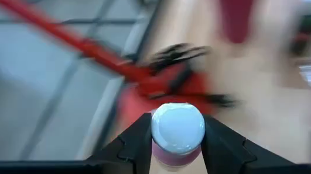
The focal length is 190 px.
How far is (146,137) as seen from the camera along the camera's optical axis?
3.23 inches

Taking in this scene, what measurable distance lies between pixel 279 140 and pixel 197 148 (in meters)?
0.202

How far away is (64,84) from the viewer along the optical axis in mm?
1784

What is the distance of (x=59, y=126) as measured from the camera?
1.567 m

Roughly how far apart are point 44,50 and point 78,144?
133.5cm

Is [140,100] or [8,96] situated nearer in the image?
[140,100]

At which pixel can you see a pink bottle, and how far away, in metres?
(175, 135), 0.093 metres

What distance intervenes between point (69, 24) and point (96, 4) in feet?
1.287

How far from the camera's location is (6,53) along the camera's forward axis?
2.481m

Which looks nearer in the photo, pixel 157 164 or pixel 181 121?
pixel 181 121

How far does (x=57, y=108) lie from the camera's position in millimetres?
1674

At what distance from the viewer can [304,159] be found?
8.64 inches

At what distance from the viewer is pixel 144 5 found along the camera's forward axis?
0.472 metres

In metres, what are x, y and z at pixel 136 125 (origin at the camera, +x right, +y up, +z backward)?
(-0.009, -0.018, -0.089)

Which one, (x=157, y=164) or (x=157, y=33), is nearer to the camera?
(x=157, y=164)

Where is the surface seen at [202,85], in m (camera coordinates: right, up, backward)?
(0.071, 0.001, -0.284)

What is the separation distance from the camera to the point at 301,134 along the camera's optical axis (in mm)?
232

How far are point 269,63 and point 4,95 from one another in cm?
254.2
